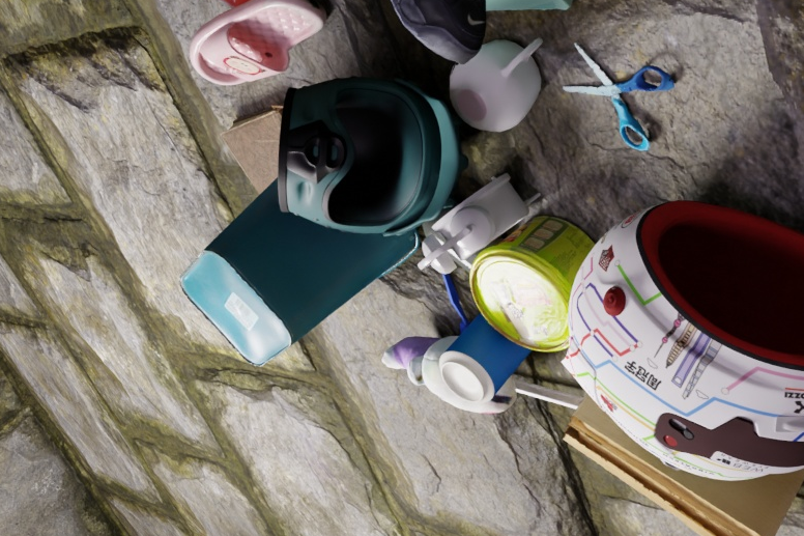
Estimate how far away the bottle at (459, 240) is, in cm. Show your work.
Endpoints: (418, 268), (487, 214)
True size ≈ 10.8 cm
Size in pixels = √((487 - 418)² + (268 - 214)²) = 88 px
Focal length ≈ 950 px
Distance = focal length × true size / size in pixels = 950 × 10.8 / 88 = 116.6 cm
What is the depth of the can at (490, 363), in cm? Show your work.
Endpoints: (501, 335), (454, 393)
True size ≈ 9.3 cm
Size in pixels = √((501 - 454)² + (393 - 335)²) = 75 px
Distance = focal length × true size / size in pixels = 950 × 9.3 / 75 = 117.8 cm
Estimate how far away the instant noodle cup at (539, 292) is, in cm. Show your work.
Endpoints: (551, 215), (517, 344)
True size ≈ 15.3 cm
Size in pixels = √((551 - 517)² + (344 - 215)²) = 133 px
Distance = focal length × true size / size in pixels = 950 × 15.3 / 133 = 109.3 cm
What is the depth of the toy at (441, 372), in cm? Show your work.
Endpoints: (400, 340), (510, 406)
True size ≈ 17.2 cm
Size in pixels = √((510 - 400)² + (406 - 340)²) = 128 px
Distance = focal length × true size / size in pixels = 950 × 17.2 / 128 = 127.7 cm
